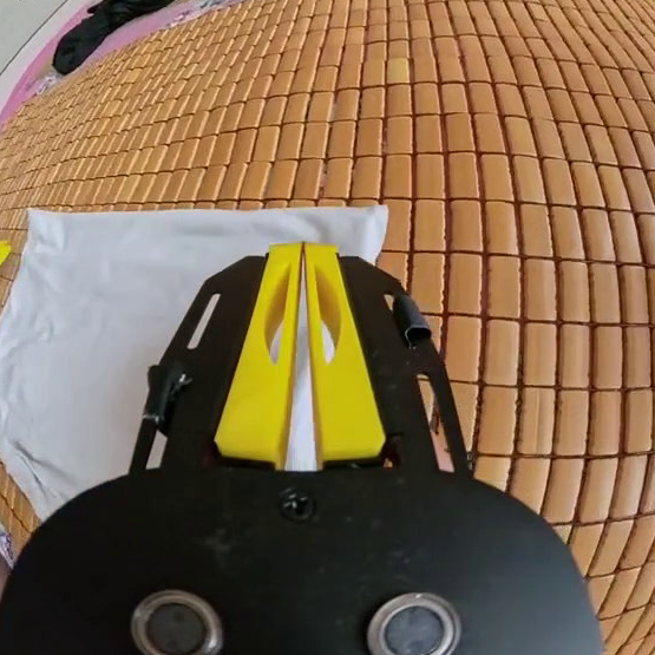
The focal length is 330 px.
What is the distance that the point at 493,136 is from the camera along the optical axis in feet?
0.63

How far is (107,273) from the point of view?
0.26 m

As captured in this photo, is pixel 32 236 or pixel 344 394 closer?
pixel 344 394

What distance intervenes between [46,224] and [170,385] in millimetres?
409

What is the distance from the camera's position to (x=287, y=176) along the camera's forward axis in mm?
234

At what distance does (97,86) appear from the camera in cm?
38.2

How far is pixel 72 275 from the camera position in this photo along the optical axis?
27.4cm

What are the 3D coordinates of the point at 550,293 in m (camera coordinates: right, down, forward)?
(0.132, -0.013, 0.172)

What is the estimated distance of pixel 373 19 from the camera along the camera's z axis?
0.25 meters

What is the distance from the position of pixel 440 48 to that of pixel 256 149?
0.20 metres

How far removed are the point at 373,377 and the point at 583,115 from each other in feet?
0.89

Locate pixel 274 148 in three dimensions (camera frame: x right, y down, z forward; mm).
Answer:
(-43, -147, 243)

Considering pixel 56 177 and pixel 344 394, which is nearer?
pixel 344 394

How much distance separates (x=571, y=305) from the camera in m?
0.17

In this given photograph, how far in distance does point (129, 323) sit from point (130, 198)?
138 mm

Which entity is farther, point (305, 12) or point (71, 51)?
point (71, 51)

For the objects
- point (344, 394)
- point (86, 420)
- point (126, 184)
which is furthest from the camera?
point (126, 184)

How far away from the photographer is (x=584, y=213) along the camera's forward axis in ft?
0.56

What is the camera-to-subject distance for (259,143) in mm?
247

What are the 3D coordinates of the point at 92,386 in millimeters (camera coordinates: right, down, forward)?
(-196, 61, 240)

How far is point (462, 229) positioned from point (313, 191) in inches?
4.28

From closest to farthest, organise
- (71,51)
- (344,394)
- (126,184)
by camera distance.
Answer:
1. (344,394)
2. (126,184)
3. (71,51)

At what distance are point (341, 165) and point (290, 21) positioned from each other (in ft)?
0.82
